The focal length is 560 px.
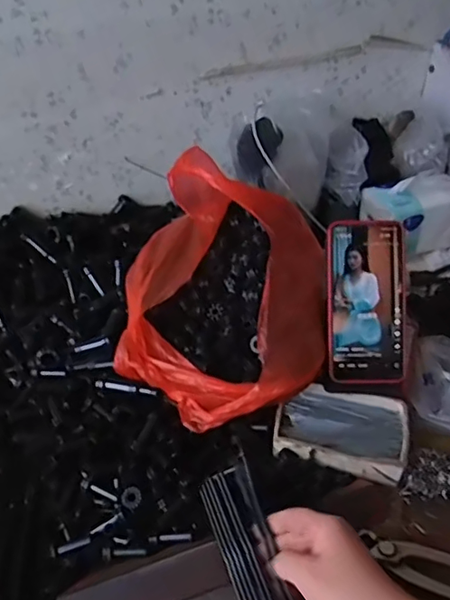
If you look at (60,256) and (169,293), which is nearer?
(169,293)

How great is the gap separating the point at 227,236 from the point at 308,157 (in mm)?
232

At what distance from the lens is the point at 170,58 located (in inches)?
29.52

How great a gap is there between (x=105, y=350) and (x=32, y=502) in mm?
163

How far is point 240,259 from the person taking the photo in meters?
0.623

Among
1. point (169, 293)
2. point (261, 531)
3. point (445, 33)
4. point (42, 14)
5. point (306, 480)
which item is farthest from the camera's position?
point (445, 33)

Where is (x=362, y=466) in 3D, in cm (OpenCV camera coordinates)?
(13.3, 16.1, 54.2)

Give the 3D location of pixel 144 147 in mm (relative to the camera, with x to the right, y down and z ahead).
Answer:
(-118, -222, 812)

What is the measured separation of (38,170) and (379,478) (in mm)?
585

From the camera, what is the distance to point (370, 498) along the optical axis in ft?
1.759

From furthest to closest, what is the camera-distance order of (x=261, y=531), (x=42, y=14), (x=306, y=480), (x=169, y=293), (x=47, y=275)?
(x=47, y=275), (x=42, y=14), (x=169, y=293), (x=306, y=480), (x=261, y=531)

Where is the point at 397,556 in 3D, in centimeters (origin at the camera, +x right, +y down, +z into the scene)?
(14.8, 22.0, 48.3)

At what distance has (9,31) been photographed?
0.660m

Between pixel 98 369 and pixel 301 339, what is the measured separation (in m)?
0.212

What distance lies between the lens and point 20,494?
50.7cm

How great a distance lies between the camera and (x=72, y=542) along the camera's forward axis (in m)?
0.489

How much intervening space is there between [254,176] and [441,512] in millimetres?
474

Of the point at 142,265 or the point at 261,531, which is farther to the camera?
the point at 142,265

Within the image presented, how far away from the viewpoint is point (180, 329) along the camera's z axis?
1.992ft

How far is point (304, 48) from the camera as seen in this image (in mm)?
819

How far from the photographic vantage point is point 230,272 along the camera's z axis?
2.042 ft

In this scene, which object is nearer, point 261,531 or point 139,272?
point 261,531

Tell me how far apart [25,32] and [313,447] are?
581 mm
